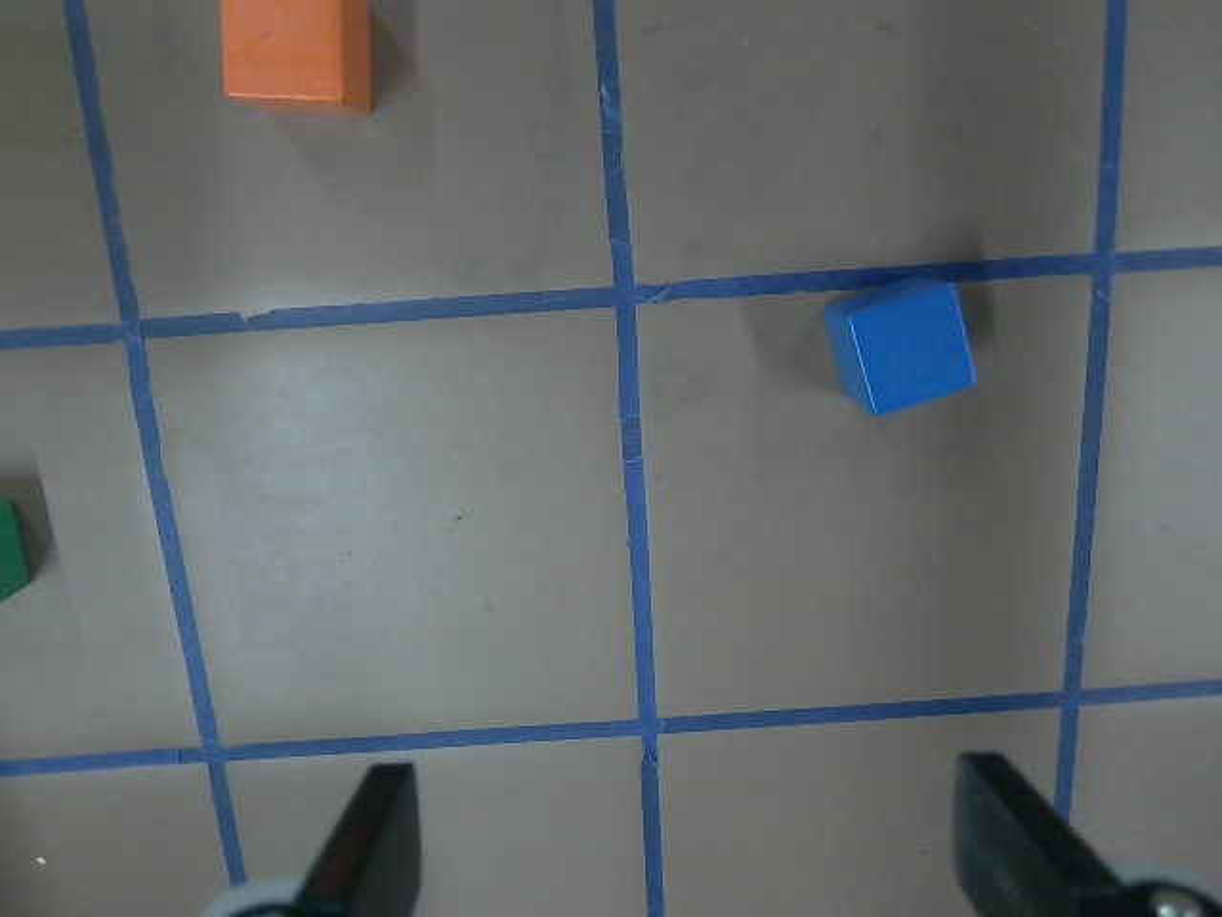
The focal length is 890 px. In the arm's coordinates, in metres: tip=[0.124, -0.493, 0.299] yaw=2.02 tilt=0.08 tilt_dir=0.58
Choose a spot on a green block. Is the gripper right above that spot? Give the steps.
Green block: at (14, 574)
Going straight down, the gripper lands at: (632, 460)
Gap right in the picture: about -0.322 m
Gap up in the picture: about -0.050 m
Picture right, in the arm's axes = (cos(yaw), sin(yaw)) = (cos(2.02), sin(2.02)) = (-0.434, 0.901)
Picture up, in the arm's axes = (-sin(yaw), cos(yaw)) = (-0.901, -0.434)
Move = gap right * picture right + gap up * picture up = -0.322 * (-0.434, 0.901) + (-0.050) * (-0.901, -0.434) = (0.185, -0.268) m
Goal = tip + move = (0.124, -0.493) + (0.185, -0.268) = (0.309, -0.761) m
Length of the move = sqrt(0.185^2 + (-0.268)^2) = 0.326 m
Lined up (within 0.02 m)? 0.326 >= 0.02, so no
